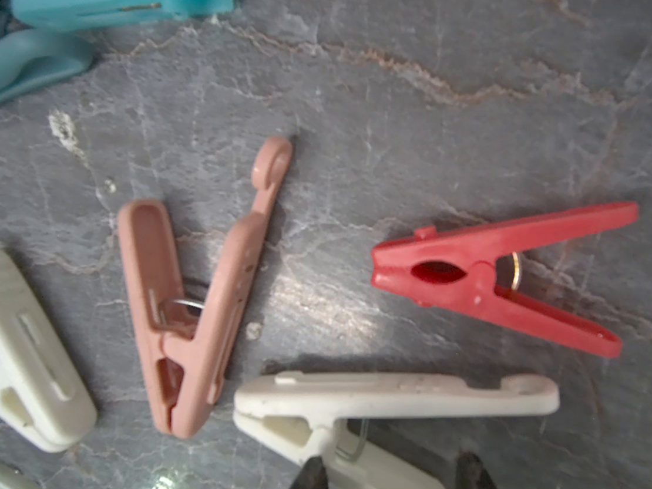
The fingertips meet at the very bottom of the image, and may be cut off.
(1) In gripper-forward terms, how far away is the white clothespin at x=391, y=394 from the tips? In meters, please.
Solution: 0.009
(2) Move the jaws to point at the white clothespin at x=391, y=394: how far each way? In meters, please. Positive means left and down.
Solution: [-0.001, -0.018]
